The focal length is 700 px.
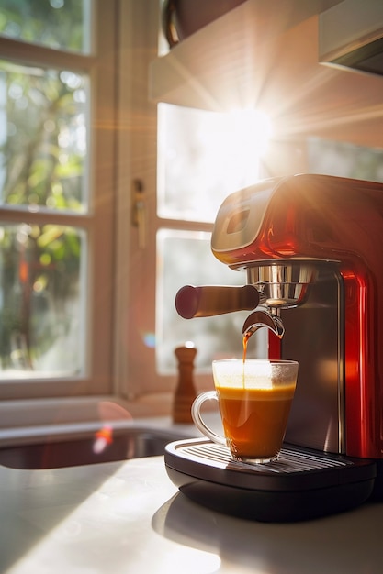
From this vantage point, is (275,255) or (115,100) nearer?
(275,255)

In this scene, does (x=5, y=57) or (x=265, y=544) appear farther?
(x=5, y=57)

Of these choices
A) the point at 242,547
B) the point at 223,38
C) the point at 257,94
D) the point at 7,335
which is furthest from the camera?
the point at 7,335

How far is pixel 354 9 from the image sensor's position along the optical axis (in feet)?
2.32

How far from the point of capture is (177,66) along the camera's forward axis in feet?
3.51

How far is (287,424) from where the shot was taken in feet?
2.68

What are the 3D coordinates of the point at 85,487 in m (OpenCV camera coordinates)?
(-0.13, 0.24, 0.83)

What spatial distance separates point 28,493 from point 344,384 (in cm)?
38

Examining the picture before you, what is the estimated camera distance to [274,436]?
76cm

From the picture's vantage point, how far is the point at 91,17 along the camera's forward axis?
163 centimetres

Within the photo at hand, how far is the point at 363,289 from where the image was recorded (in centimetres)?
78

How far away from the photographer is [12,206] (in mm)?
1509

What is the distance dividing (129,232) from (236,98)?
50 cm

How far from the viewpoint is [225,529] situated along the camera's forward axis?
0.67 meters

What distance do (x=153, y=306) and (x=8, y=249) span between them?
0.35m

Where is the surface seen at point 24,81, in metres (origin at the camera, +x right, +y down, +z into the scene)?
(-0.38, -0.46, 1.56)

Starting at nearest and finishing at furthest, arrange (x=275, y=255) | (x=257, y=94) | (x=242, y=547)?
(x=242, y=547) < (x=275, y=255) < (x=257, y=94)

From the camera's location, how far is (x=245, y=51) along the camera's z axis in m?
0.98

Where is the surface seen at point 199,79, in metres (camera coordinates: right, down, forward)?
(0.01, -0.33, 1.09)

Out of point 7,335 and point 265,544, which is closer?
point 265,544

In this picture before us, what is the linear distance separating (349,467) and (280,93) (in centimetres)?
67

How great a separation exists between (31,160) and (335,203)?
964 millimetres

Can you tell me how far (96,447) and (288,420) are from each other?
57 cm
